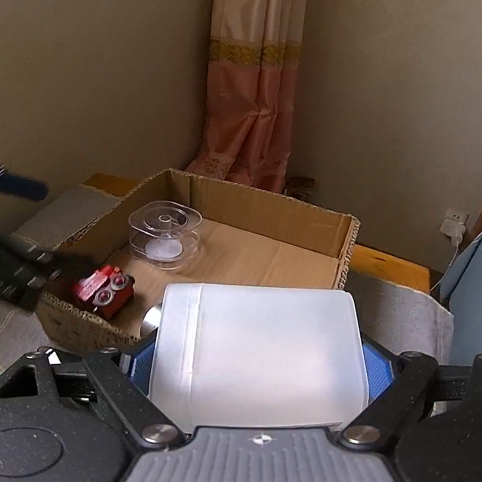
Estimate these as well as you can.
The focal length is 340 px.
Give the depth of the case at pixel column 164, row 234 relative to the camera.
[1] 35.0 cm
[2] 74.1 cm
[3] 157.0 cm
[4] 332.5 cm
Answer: [1]
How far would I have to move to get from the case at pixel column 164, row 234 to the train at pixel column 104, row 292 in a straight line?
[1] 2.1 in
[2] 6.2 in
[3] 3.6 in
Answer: [3]
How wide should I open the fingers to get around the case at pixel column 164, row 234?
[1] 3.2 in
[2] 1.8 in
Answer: [1]
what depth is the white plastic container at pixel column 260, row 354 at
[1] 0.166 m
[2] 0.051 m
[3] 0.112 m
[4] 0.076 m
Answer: [3]
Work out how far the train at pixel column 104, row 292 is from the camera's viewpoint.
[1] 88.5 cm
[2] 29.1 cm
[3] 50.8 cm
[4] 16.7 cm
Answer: [2]
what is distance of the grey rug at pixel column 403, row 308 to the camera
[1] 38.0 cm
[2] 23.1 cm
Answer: [1]
